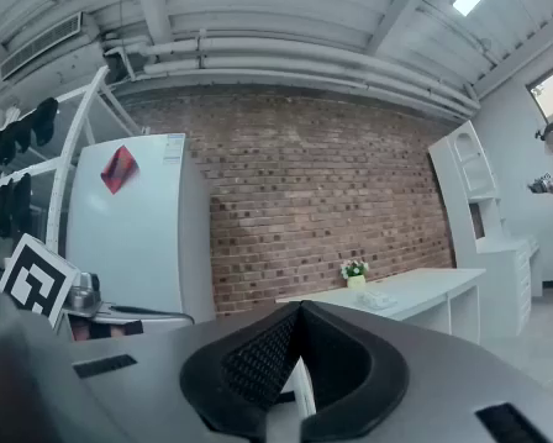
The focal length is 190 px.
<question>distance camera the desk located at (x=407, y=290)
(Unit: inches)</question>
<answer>Approximately 32.6 in</answer>
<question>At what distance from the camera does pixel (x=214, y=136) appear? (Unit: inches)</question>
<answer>Approximately 51.6 in</answer>
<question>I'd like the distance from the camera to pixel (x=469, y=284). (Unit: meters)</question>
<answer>Approximately 0.679 m</answer>
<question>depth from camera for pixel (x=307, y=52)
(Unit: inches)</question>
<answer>Approximately 43.5 in</answer>
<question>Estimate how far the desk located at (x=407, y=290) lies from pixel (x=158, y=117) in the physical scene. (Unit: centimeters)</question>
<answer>Approximately 209.8 cm</answer>
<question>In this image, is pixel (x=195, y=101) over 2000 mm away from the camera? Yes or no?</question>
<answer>No</answer>
